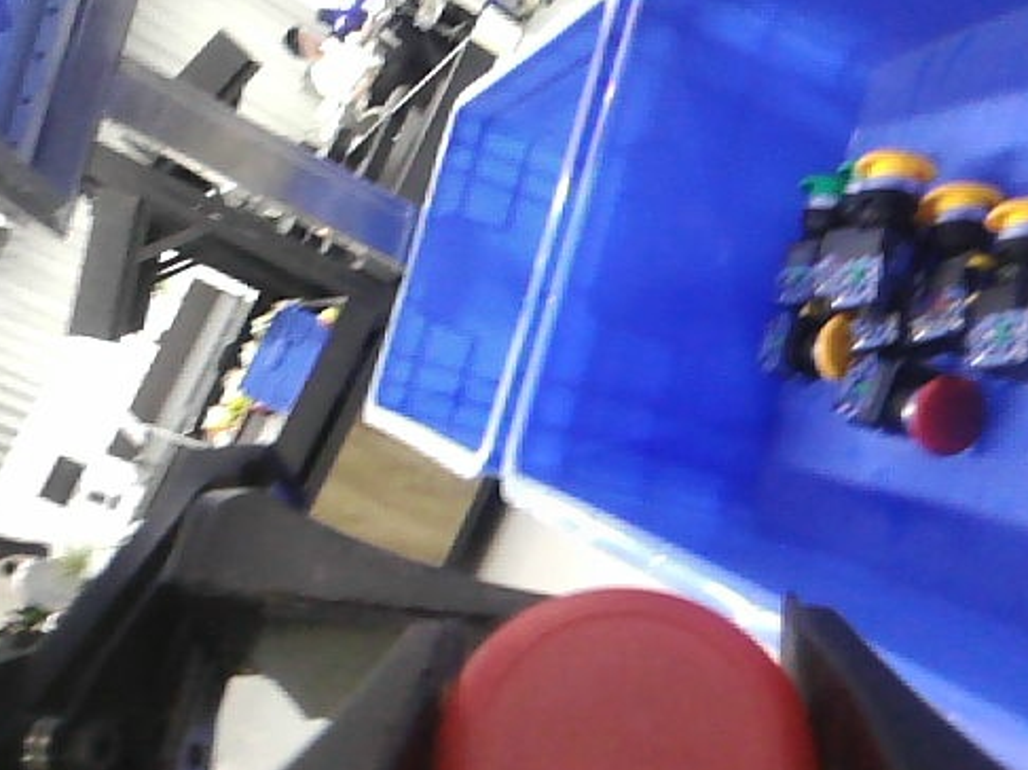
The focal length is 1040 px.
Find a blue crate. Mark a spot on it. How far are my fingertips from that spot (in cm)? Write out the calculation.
Where the fingertips would meet: at (629, 693), depth ≈ 11.7 cm
Blue crate: at (455, 352), depth ≈ 101.6 cm
Forward = object depth − fingertip depth = 101.6 − 11.7 = 89.9 cm
Right of the fingertips ≈ -14.6 cm
Down from the fingertips ≈ -8.6 cm
Straight-line distance = √(forward² + right² + down²) = √(89.9² + (-14.6)² + (-8.6)²) = 91.5 cm
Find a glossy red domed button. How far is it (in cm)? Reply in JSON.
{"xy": [625, 754], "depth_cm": 10.1}
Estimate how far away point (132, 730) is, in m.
0.172
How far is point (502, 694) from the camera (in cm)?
10.2
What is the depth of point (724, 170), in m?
0.617
